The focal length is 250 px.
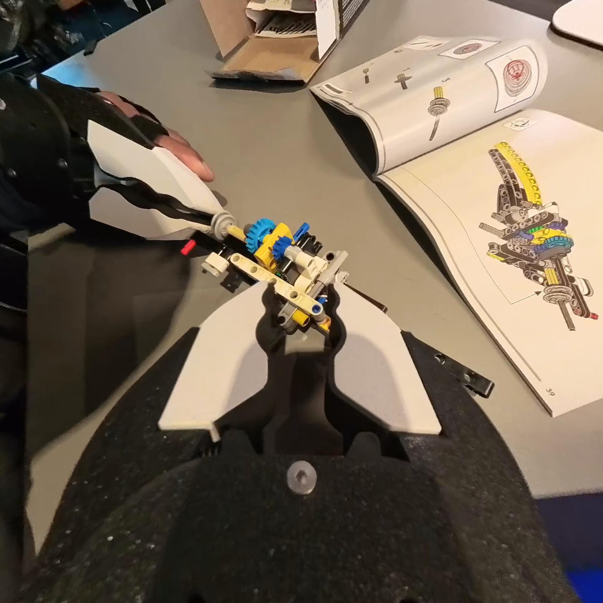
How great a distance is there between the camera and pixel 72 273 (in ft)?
0.80

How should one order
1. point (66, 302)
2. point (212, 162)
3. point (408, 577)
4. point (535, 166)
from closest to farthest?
point (408, 577), point (535, 166), point (66, 302), point (212, 162)

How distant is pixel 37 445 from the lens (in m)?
0.18

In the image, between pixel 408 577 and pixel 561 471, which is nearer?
pixel 408 577

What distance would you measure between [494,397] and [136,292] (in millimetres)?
268

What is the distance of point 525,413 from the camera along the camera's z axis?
0.433ft

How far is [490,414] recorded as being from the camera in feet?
0.44

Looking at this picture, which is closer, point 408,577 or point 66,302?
point 408,577

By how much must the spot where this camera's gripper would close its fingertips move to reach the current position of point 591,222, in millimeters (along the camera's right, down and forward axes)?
(178, -40, 11)

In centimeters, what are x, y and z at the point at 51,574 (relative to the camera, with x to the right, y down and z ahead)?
(-4.0, 4.4, 4.1)

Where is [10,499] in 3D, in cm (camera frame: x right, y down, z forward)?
(-19.2, 13.1, 16.7)

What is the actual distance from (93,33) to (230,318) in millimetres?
1875

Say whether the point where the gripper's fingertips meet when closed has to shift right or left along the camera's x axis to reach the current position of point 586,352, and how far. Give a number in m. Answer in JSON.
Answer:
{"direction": "right", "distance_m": 0.152}

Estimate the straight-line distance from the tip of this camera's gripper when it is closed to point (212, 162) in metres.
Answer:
0.21

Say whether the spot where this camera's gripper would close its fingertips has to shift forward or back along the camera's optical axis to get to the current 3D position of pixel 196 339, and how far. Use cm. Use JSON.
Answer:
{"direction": "back", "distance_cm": 5.7}

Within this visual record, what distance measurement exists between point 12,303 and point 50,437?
0.15 metres

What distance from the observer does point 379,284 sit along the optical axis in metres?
0.18

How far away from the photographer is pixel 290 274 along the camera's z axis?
14.5cm

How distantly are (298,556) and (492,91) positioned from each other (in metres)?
0.27

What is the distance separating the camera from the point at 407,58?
0.775 ft

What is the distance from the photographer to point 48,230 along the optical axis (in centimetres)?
27.6

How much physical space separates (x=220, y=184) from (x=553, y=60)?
0.32 meters

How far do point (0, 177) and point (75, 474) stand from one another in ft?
0.97

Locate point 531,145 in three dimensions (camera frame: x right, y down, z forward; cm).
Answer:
(15.7, -10.6, 17.2)

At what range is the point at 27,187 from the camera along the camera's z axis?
176mm

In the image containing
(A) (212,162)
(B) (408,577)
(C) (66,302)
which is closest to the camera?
(B) (408,577)

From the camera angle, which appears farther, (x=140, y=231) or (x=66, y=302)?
(x=66, y=302)
